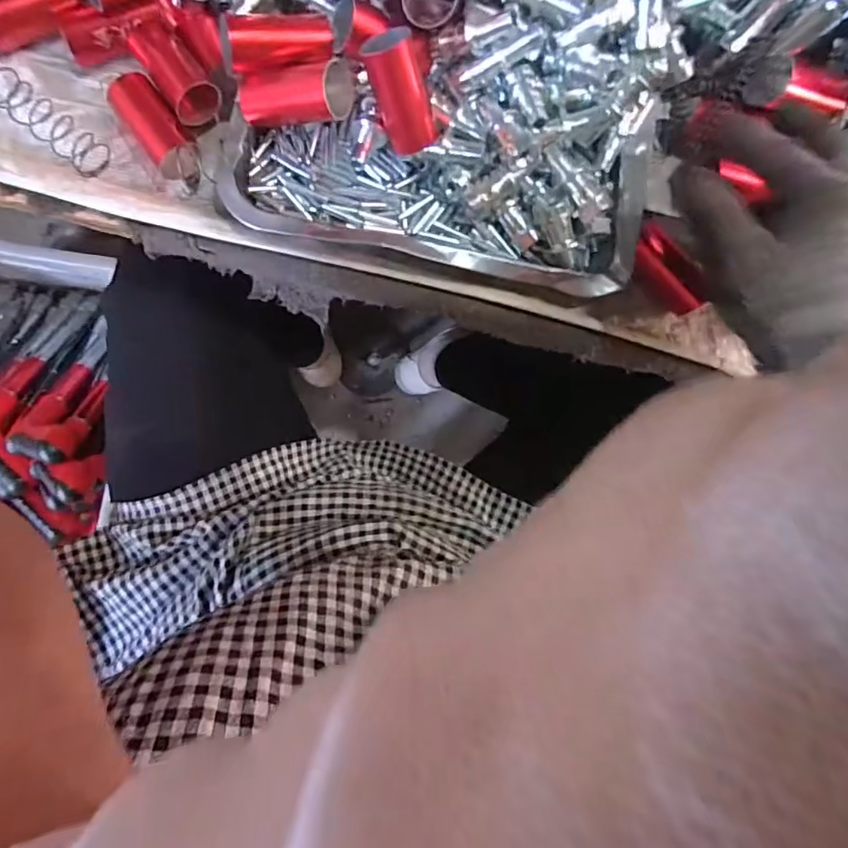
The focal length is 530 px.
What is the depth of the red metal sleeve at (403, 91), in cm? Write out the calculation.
Opposite edges: (385, 30), (425, 149)
Real size ~ 7.2 cm
Size in pixels = sqrt((425 - 385)**2 + (149 - 30)**2) = 126 px
Depth = focal length * real size / size in pixels = 530 * 7.2 / 126 = 30.3 cm
